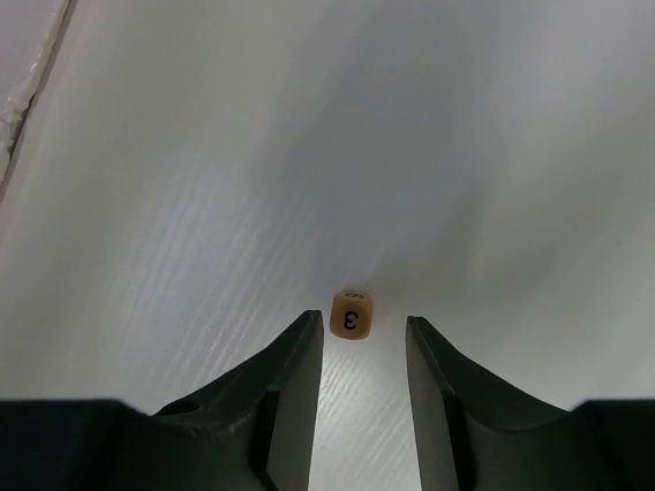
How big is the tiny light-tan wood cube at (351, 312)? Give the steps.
True span ≈ 1.9 cm
Opposite edges: (351, 291), (351, 339)
Span in the image = 339 - 291 = 48 px
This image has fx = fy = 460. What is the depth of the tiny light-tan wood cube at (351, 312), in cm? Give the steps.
Distance = focal length * true span / span in the image = 460 * 1.9 / 48 = 18.2 cm
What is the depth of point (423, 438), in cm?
11.0
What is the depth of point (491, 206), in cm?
17.6
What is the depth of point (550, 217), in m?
0.176
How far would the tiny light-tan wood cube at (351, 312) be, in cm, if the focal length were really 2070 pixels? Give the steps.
Distance = focal length * true span / span in the image = 2070 * 1.9 / 48 = 81.9 cm
